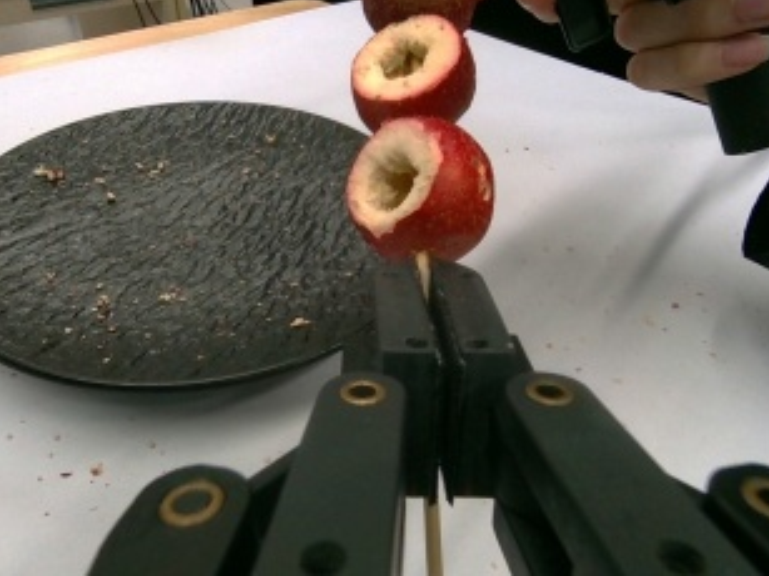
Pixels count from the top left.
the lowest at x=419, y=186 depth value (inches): 4.0
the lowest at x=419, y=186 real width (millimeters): 30
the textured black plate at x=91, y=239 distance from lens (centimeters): 23.4
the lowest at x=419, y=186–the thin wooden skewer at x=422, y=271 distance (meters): 0.017
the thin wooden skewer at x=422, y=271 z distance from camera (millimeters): 106
